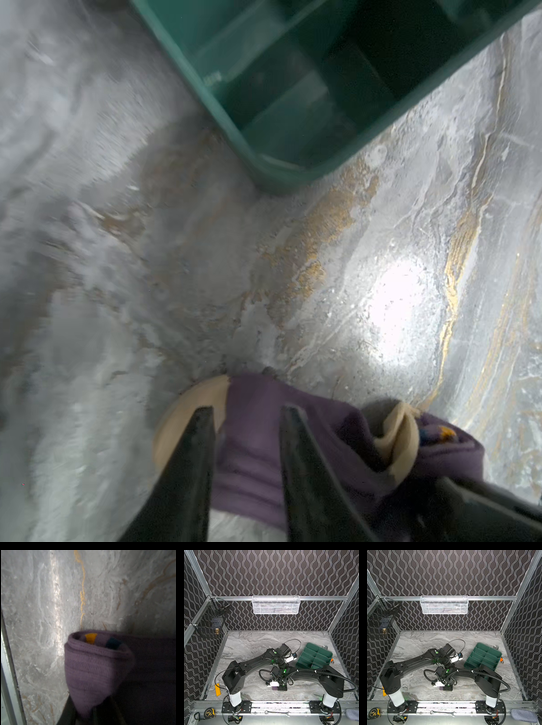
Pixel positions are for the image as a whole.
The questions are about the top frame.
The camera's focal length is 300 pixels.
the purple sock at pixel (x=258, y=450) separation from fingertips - 127 mm.
